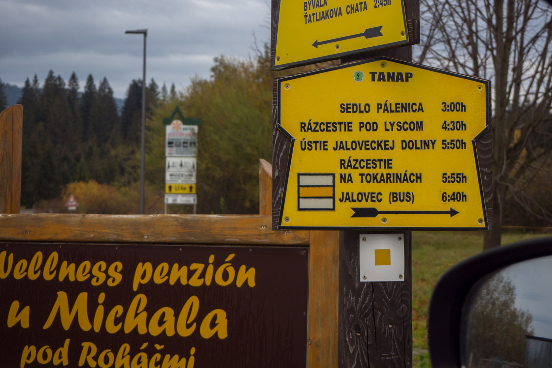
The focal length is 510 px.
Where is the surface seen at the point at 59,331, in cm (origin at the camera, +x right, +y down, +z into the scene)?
(-137, 93, 320)

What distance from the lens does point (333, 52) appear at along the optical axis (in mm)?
2395

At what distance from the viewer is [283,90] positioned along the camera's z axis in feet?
7.73

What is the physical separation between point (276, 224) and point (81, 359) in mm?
1719

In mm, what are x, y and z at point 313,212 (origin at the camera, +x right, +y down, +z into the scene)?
(172, 127, 2289)

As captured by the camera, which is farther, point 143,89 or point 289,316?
point 143,89

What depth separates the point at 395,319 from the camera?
2342 mm

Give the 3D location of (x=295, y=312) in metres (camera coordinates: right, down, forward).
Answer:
(0.12, 0.76, 2.98)

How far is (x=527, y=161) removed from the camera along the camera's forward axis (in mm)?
8125

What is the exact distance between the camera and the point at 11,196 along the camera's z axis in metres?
3.63

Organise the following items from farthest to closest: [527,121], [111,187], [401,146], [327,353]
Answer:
1. [111,187]
2. [527,121]
3. [327,353]
4. [401,146]

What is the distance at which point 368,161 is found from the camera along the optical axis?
2.25 m

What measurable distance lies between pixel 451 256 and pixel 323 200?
1170 centimetres

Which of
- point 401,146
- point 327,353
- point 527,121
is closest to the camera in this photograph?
point 401,146

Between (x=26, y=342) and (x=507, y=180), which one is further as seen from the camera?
(x=507, y=180)

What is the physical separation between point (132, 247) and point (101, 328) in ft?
1.78

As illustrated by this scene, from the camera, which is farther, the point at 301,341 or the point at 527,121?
the point at 527,121

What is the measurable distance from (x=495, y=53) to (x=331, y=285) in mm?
6359

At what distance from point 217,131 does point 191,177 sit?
5.36 metres

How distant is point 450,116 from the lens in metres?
2.23

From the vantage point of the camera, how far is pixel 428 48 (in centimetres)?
766

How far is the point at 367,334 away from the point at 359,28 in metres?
1.41

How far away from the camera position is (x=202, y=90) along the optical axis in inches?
1073
